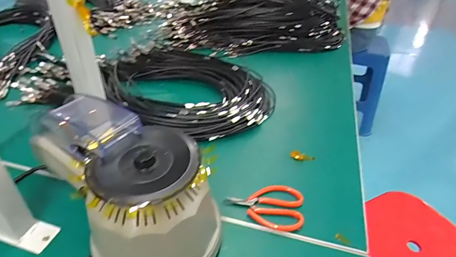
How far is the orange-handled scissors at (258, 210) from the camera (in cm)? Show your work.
Edges: (223, 203), (300, 212)
Real span across the line of sight ≈ 11.2 cm
Span in pixels = √((300 − 223)² + (212 − 203)²) = 78 px
Focal length ≈ 310 px
Depth = focal length × real span / span in pixels = 310 × 11.2 / 78 = 44.5 cm
